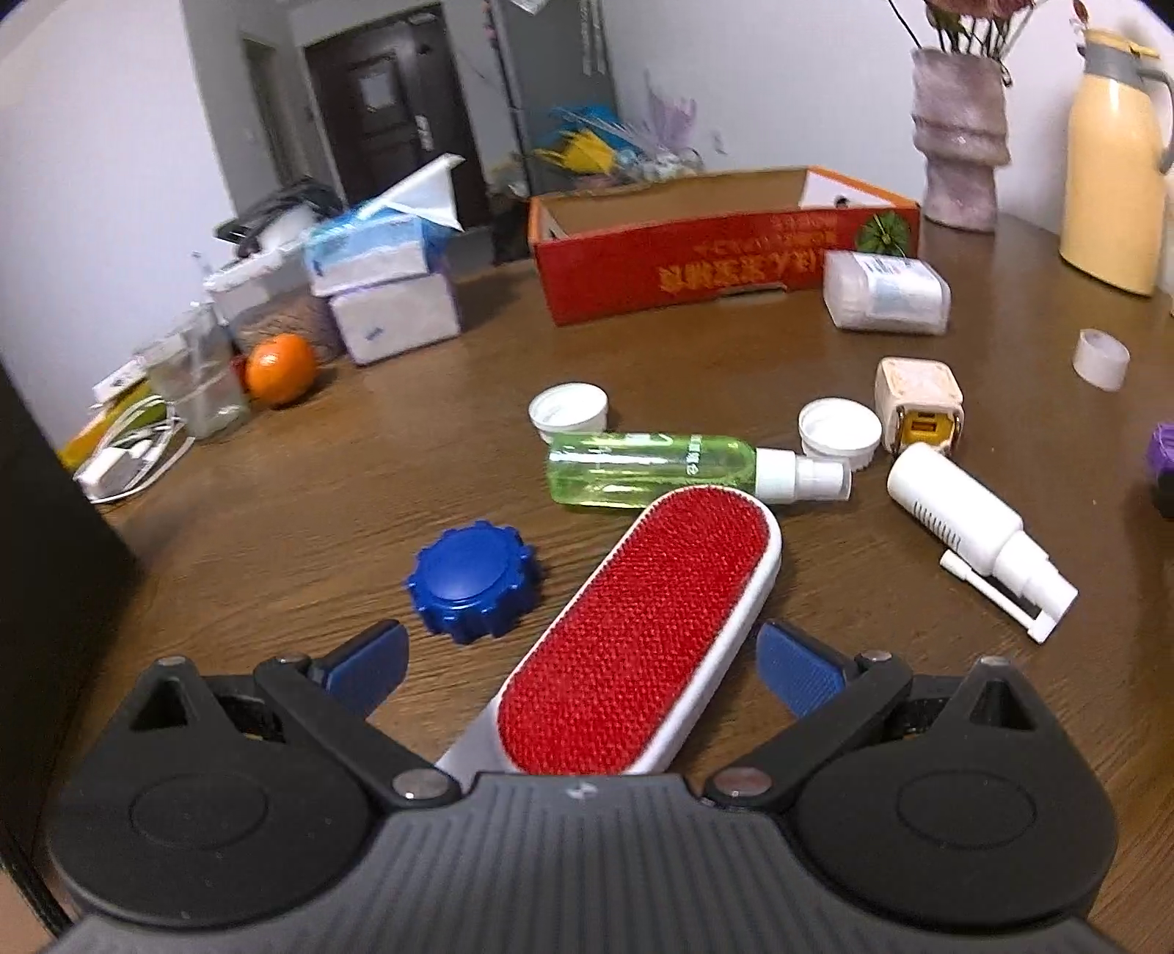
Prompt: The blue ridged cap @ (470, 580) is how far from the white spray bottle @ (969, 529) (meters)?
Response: I'd say 0.196m.

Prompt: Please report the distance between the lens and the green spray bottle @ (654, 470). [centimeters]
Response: That's 22.5cm.

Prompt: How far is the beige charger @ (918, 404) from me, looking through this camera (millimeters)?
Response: Looks like 219mm.

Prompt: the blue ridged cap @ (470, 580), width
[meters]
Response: 0.054m wide.

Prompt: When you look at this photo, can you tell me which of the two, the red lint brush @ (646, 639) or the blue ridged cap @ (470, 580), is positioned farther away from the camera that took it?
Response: The blue ridged cap lies farther out.

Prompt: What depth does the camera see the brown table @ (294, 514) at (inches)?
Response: 11.7in.

